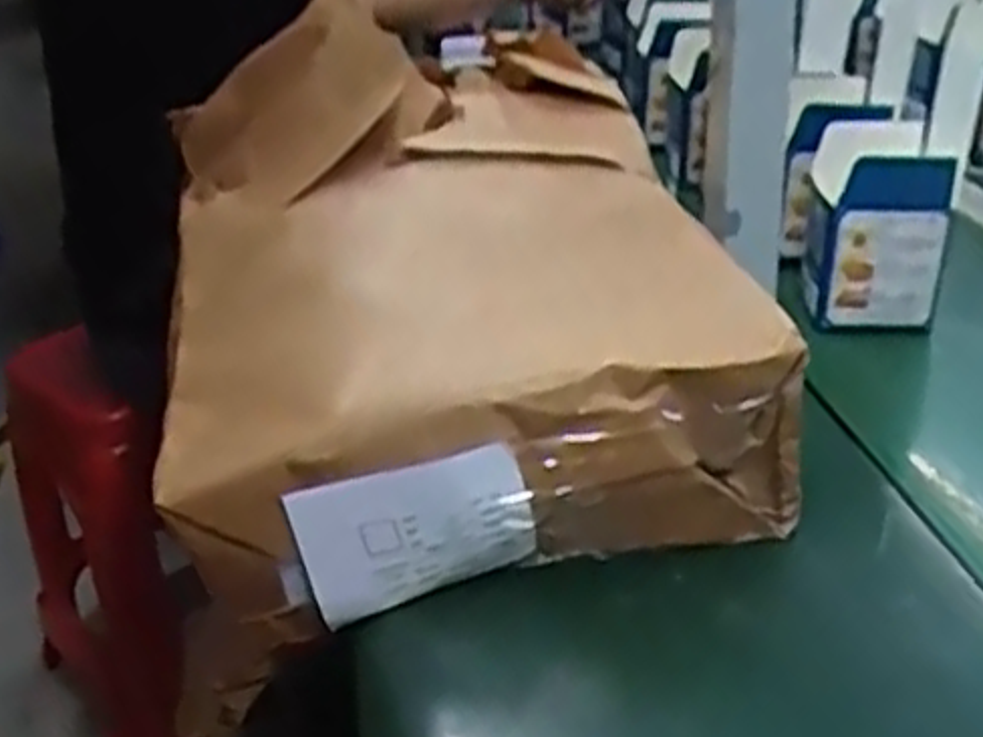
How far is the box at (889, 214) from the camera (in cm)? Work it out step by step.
Edge pixels: (880, 121), (880, 329)
Physical size ≈ 14.7 cm
Apparent size = 329 - 121 = 208 px
Focal length ≈ 1230 px
Depth = focal length × physical size / apparent size = 1230 × 14.7 / 208 = 86.9 cm
